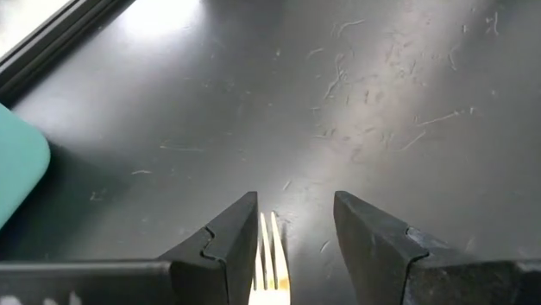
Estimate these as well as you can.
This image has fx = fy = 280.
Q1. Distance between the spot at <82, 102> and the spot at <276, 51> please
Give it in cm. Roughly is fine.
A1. about 18 centimeters

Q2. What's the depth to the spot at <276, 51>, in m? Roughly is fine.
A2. about 0.24 meters

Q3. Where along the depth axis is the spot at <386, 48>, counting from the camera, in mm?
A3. about 224 millimeters

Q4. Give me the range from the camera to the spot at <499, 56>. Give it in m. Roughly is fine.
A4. about 0.20 meters

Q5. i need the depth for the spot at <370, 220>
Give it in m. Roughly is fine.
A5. about 0.08 meters

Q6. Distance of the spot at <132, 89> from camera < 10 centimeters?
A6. no

